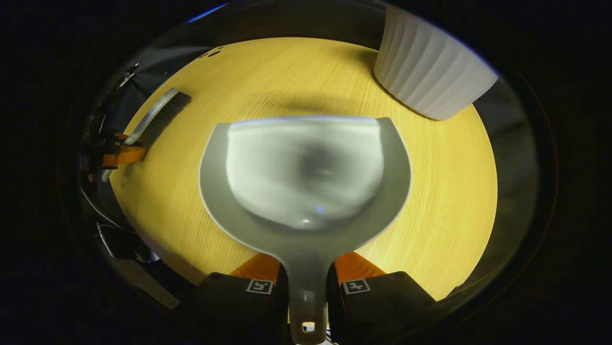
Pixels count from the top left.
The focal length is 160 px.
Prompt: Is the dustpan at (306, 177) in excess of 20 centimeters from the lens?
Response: No.

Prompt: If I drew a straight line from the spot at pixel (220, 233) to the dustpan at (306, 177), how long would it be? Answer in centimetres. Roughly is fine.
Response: Approx. 13 centimeters.

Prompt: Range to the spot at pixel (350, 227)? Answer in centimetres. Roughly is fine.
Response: Approx. 14 centimeters.

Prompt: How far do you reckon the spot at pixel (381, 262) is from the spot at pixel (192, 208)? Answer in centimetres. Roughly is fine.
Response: Approx. 26 centimeters.

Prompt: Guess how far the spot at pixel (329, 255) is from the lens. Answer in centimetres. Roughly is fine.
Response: Approx. 11 centimeters.

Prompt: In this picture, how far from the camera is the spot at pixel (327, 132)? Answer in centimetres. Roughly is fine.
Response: Approx. 17 centimeters.

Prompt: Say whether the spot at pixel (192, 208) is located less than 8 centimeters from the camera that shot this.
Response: No.

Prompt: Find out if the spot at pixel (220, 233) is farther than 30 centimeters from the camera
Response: No.

